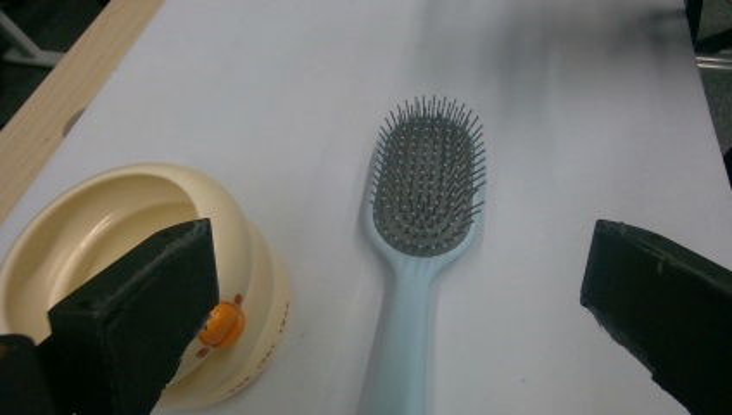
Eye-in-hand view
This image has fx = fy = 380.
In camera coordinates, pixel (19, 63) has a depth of 145.2 centimeters.
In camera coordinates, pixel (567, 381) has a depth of 20.2 centimeters.
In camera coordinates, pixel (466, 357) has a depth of 21.1 centimeters.
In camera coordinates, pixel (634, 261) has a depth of 7.3 centimeters.
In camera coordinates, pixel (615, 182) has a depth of 25.6 centimeters.
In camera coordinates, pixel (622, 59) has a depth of 30.8 centimeters.
